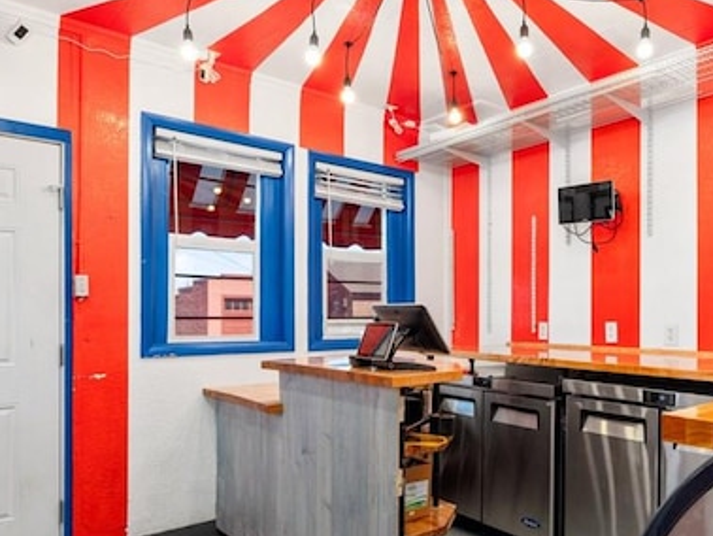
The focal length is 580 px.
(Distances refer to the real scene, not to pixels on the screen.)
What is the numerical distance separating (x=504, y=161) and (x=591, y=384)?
2260mm

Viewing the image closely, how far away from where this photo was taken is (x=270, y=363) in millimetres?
2910

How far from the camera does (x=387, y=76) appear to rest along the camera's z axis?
3976mm

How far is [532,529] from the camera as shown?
9.65 feet

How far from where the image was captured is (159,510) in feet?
11.3

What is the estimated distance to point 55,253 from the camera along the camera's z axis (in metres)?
3.32

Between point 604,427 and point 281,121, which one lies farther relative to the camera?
point 281,121

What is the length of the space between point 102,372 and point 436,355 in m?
1.87

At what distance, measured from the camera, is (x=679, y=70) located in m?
2.95

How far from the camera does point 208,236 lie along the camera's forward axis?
154 inches

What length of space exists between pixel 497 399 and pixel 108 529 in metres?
2.25

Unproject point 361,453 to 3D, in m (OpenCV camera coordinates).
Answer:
(0.03, 0.75, 2.30)

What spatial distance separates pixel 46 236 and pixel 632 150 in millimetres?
3454

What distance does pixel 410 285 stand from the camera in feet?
15.3

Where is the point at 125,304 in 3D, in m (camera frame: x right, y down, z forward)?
(-1.27, 0.22, 3.47)

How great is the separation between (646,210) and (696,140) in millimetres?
493

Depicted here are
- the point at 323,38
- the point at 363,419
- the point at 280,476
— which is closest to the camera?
the point at 363,419

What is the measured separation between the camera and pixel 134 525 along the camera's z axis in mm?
3371

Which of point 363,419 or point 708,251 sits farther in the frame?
point 708,251

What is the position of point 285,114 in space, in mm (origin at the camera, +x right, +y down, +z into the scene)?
(-448, -1022, 4135)

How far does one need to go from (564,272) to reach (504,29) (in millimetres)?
1680

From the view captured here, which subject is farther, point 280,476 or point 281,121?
point 281,121

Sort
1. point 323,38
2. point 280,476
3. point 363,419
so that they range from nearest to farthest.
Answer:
point 363,419 < point 280,476 < point 323,38
